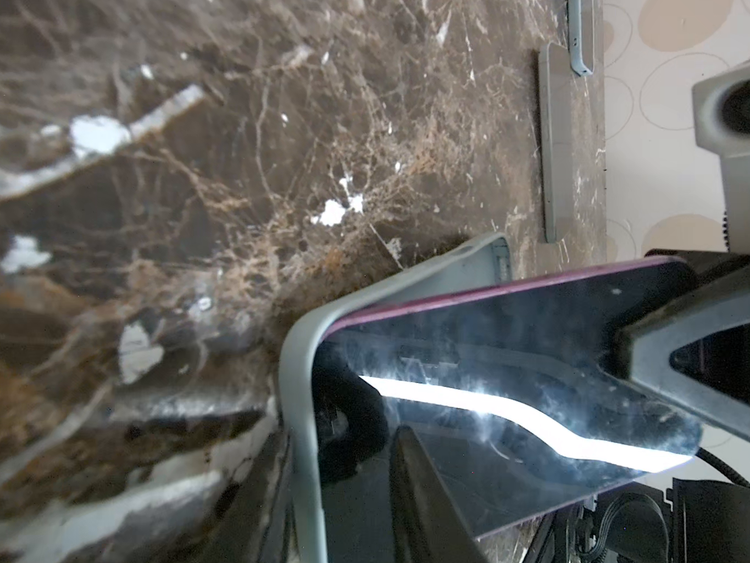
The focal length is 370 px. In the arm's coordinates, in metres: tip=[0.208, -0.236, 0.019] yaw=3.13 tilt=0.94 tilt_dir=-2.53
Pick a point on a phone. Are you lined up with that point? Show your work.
Phone: at (500, 367)
Where the gripper would land if lowered straight down: (335, 453)
Error right in the picture ≈ 0.049 m
Error up in the picture ≈ 0.014 m
Picture right, in the arm's axes = (cos(yaw), sin(yaw)) = (cos(3.13), sin(3.13)) = (-1.000, 0.012)
Picture up, in the arm's axes = (-sin(yaw), cos(yaw)) = (-0.012, -1.000)
Move = error right × picture right + error up × picture up = 0.049 × (-1.000, 0.012) + 0.014 × (-0.012, -1.000) = (-0.049, -0.013) m
Goal = tip + move = (0.208, -0.236) + (-0.049, -0.013) = (0.159, -0.249) m
Length of the move = √((-0.049)² + (-0.013)²) = 0.051 m
Lined up (within 0.02 m)? 0.051 ≥ 0.02, so no
